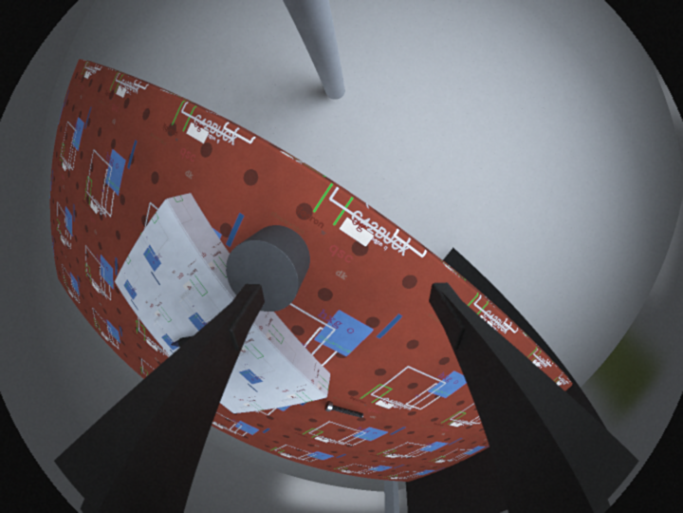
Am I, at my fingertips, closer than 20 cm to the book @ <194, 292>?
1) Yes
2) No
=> 1
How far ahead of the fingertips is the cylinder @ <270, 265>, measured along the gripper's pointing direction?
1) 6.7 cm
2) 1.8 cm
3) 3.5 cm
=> 3
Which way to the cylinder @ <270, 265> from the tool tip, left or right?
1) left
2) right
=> 1
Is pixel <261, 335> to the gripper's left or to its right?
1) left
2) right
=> 1
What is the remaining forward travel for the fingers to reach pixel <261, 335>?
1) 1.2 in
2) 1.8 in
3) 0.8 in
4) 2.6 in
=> 2
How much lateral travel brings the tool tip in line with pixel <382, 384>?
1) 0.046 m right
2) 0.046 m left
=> 1
